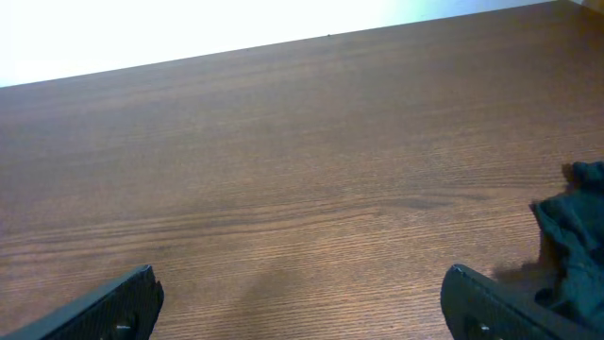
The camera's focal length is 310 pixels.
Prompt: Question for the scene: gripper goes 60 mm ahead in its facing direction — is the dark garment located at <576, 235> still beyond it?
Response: yep

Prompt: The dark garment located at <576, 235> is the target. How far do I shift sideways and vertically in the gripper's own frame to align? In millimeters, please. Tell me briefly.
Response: Go 208 mm to the right and 70 mm down.

